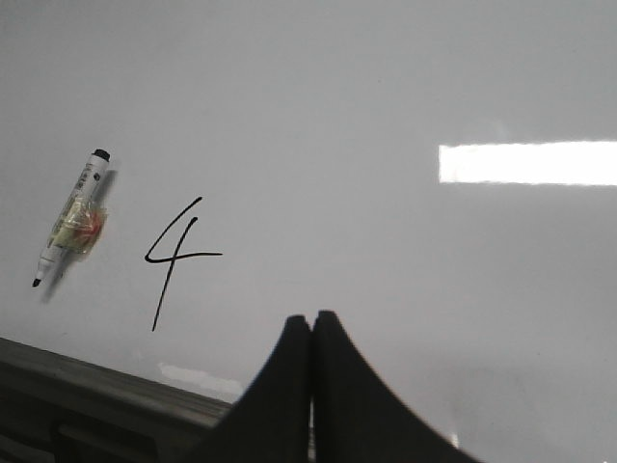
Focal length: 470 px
Depth order question: does the spot at pixel <466, 194> come after the spot at pixel <196, 258> going away from the camera?
=> Nope
How much distance separates the camera from the spot at pixel <529, 231>? Reply in plain English.
=> From where the picture was taken, the spot at pixel <529, 231> is about 285 millimeters away.
Check whether the spot at pixel <412, 15> lies at a greater depth than the spot at pixel <148, 136>.
=> Nope
